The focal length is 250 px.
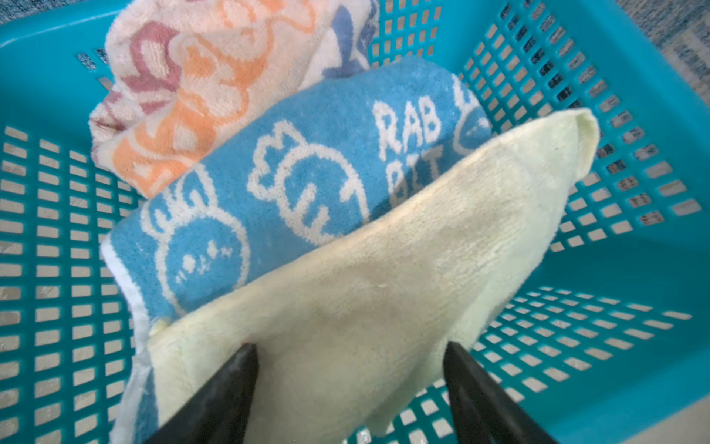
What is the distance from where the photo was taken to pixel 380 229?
4.10 inches

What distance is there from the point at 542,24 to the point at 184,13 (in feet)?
0.72

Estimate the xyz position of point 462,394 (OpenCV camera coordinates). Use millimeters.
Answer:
(36, 54, 82)

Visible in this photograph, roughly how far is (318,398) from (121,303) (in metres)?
0.15

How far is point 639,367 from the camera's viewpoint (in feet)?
0.30

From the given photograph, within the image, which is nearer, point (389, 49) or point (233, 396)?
point (233, 396)

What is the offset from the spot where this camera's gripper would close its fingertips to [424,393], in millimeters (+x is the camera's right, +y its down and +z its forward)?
(34, 24, 20)

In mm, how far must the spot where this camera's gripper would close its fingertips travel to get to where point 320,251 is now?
40

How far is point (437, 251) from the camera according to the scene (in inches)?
3.79

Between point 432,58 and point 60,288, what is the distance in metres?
0.30

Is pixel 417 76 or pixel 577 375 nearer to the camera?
pixel 577 375

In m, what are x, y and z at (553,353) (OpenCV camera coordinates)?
(0.094, 0.059, 0.116)

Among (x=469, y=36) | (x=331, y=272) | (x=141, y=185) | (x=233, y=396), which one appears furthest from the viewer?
(x=469, y=36)

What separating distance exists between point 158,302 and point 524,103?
257 millimetres

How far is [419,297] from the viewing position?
0.09m

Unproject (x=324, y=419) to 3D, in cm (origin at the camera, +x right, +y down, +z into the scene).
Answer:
(-0.8, 6.1, 8.1)

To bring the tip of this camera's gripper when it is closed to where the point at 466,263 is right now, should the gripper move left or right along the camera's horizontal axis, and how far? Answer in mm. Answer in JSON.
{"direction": "right", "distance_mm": 43}

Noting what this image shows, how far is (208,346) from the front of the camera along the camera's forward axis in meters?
0.09

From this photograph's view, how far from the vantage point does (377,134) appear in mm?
116

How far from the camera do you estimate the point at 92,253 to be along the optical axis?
0.492 feet

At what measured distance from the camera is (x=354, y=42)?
0.13 meters

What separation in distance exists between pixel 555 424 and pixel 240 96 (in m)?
0.18

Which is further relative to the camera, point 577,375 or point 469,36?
point 469,36

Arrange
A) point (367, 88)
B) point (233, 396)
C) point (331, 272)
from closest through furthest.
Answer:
point (233, 396) → point (331, 272) → point (367, 88)

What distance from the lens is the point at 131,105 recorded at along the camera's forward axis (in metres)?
0.15

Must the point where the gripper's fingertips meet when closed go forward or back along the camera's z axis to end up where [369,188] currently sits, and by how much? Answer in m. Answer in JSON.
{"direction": "forward", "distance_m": 0.017}

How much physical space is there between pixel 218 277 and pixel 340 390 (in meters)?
0.06
